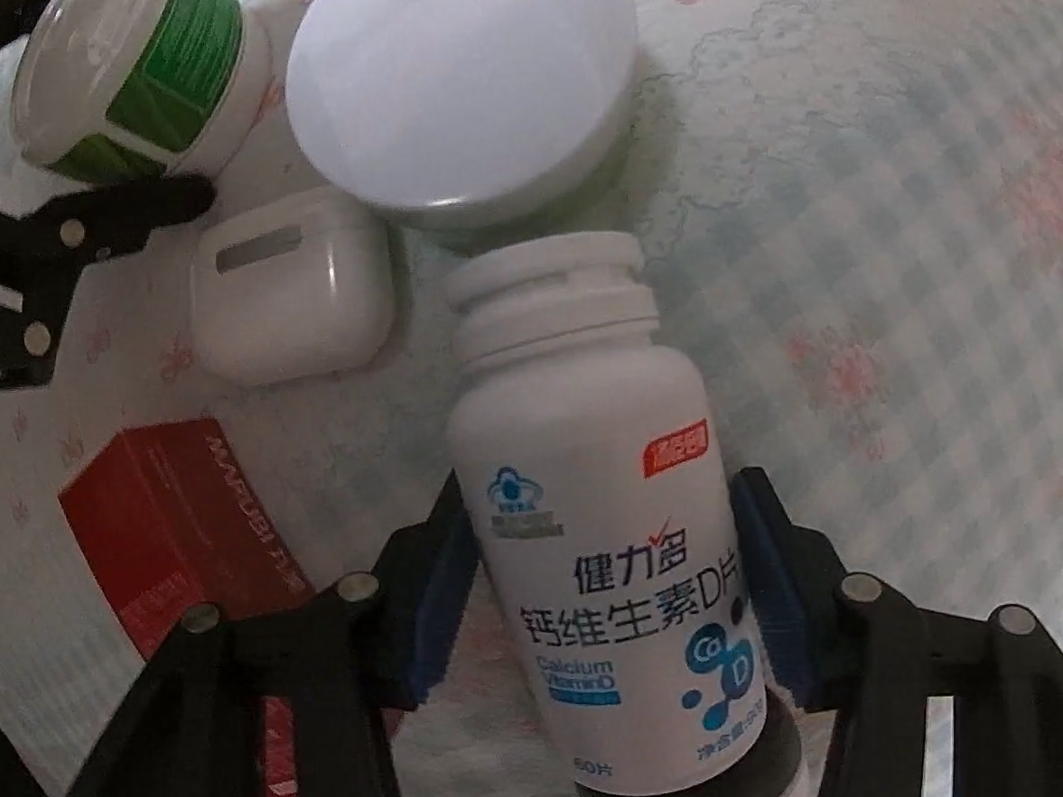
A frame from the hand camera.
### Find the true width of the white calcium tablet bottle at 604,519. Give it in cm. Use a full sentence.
The breadth of the white calcium tablet bottle at 604,519 is about 4.2 centimetres.

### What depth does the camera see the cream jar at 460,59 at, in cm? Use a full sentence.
The cream jar at 460,59 is at a depth of 8.0 centimetres.

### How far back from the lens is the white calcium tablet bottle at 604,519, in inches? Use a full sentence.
The estimated depth of the white calcium tablet bottle at 604,519 from the camera is 3.0 inches.

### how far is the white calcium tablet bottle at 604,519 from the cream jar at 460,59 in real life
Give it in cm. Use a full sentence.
The straight-line distance between the cream jar at 460,59 and the white calcium tablet bottle at 604,519 is 7.5 centimetres.

